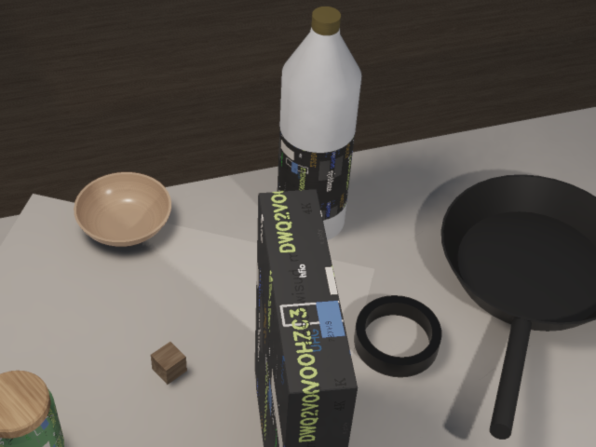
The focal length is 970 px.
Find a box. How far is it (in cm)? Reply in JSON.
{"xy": [300, 329], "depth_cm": 76.6}
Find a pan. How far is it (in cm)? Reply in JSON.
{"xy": [523, 264], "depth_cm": 120.2}
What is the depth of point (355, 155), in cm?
132.8
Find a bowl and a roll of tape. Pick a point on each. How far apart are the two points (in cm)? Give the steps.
Bowl: at (122, 209), depth ≈ 123.5 cm
Roll of tape: at (389, 361), depth ≈ 107.1 cm
Gap across the image ≈ 36.6 cm
Depth gap = 123.5 - 107.1 = 16.4 cm
Distance = √(gap across the image² + depth gap²) = √(36.6² + 16.4²) = 40.1 cm
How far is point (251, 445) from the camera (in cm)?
102.0
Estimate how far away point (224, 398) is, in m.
1.058
